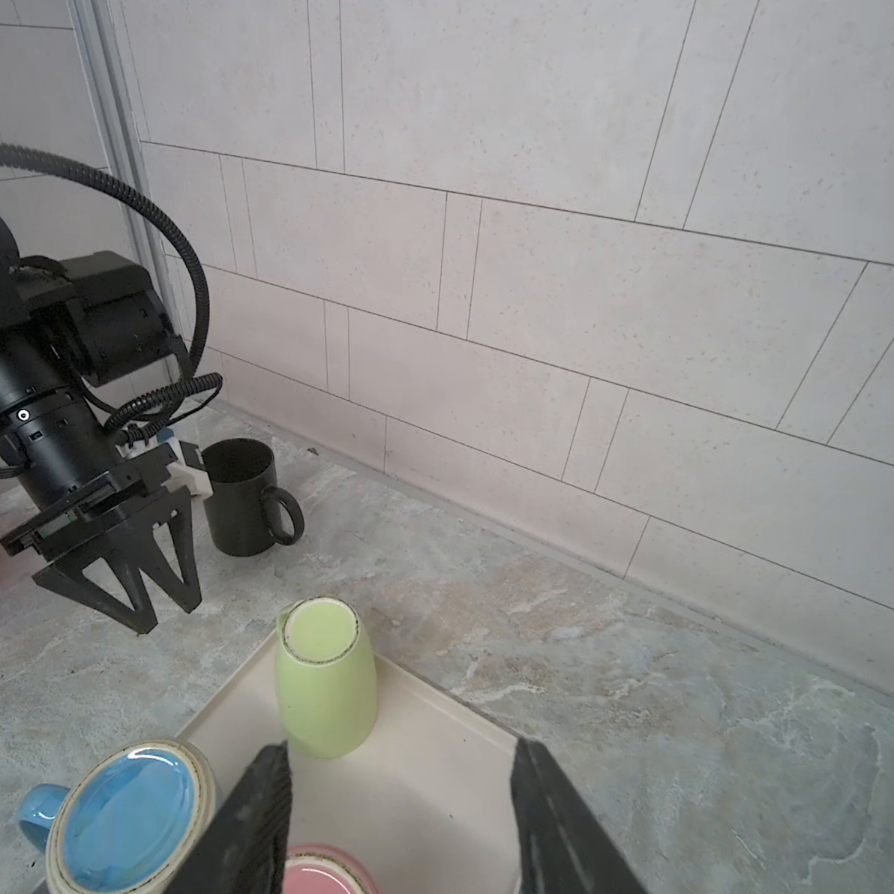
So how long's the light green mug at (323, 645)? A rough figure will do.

125 mm

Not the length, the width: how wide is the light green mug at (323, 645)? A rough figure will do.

76 mm

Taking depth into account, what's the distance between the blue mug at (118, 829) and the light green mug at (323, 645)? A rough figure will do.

154 mm

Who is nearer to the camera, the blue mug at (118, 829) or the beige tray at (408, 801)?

the blue mug

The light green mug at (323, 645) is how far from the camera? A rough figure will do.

378 mm

